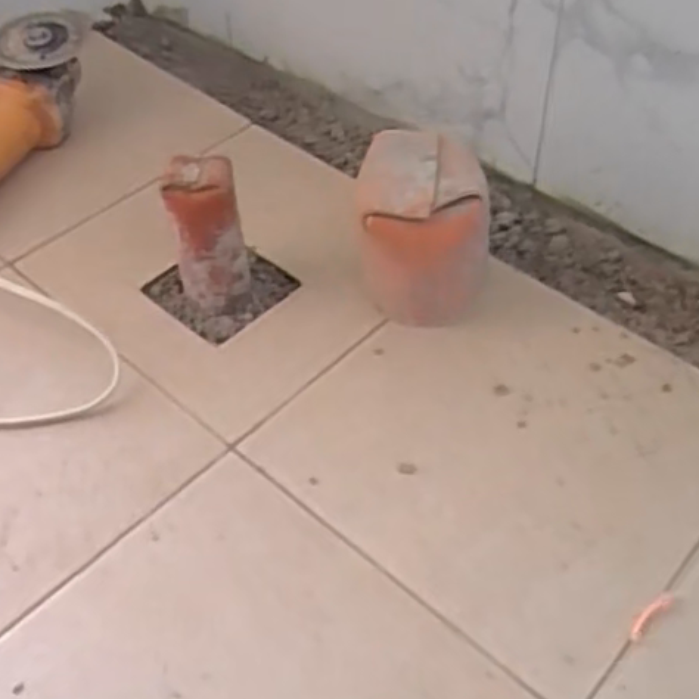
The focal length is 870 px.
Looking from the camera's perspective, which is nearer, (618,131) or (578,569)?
(578,569)

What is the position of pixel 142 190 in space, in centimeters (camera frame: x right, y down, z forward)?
(-19.8, -15.2, 83.1)

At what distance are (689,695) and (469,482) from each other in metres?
0.190

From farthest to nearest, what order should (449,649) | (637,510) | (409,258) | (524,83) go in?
(524,83) > (409,258) > (637,510) > (449,649)

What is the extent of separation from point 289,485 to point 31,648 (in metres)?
0.193

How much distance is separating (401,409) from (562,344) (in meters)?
0.146

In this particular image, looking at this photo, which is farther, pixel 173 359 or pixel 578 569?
pixel 173 359

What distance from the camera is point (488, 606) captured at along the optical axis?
556 millimetres

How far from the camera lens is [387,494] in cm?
61.7

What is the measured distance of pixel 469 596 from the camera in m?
0.561

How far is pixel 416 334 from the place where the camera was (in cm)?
71.9

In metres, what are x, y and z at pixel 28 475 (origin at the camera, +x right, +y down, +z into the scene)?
(-0.231, 0.091, 0.637)

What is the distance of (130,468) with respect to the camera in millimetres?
643

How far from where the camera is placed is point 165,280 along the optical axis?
77.2 centimetres

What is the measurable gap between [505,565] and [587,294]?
29.6 cm

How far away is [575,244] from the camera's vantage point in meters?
0.807

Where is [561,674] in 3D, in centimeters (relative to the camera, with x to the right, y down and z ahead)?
(12.9, 19.7, 52.9)

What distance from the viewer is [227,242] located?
699 mm

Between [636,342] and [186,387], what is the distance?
0.367 metres

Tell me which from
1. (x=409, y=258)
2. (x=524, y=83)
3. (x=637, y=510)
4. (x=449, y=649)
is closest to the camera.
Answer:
(x=449, y=649)

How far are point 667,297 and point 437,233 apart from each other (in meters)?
0.248

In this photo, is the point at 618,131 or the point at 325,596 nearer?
the point at 325,596

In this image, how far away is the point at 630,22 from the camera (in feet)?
2.083
